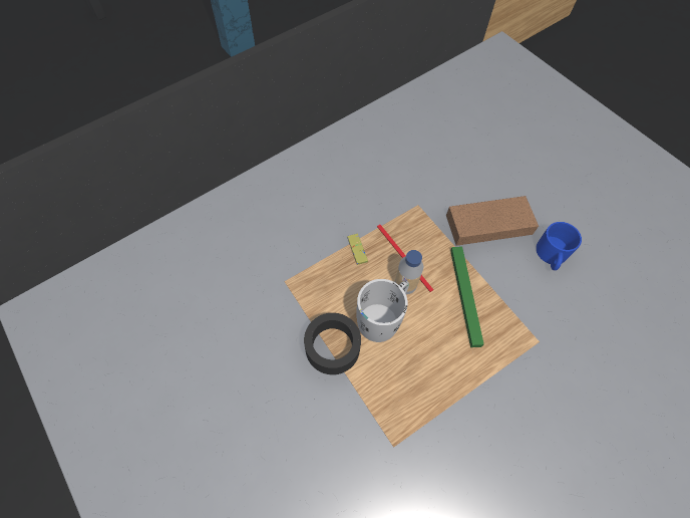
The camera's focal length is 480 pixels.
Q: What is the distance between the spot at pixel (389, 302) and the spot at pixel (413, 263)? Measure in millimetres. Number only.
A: 105
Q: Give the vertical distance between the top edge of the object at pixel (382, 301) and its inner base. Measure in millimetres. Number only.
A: 101
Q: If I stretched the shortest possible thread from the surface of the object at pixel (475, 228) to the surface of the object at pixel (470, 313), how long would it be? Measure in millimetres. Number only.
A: 12
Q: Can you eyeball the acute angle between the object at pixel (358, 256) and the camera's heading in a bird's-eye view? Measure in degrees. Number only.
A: 19
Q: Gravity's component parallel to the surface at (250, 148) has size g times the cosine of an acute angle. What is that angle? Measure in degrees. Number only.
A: 0
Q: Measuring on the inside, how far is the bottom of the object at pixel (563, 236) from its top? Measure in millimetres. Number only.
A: 54
